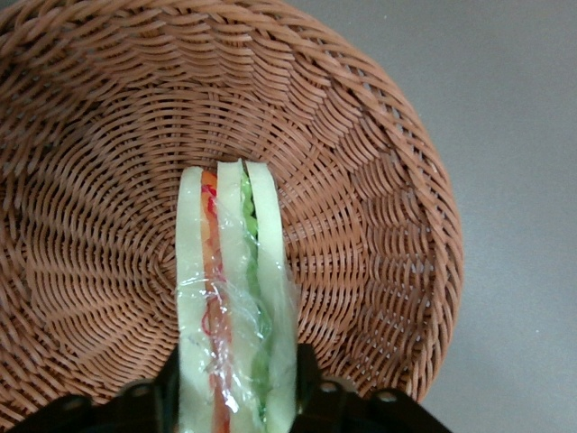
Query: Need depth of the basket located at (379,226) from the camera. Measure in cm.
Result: 20.6 centimeters.
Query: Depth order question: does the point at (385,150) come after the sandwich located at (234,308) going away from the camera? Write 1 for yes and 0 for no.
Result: 1
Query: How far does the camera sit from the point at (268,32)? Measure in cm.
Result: 15.4 centimeters.
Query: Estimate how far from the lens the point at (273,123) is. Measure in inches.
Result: 7.7 inches.
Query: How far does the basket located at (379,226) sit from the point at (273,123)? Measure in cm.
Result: 8.5 centimeters.
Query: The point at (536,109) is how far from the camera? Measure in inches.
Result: 8.5 inches.
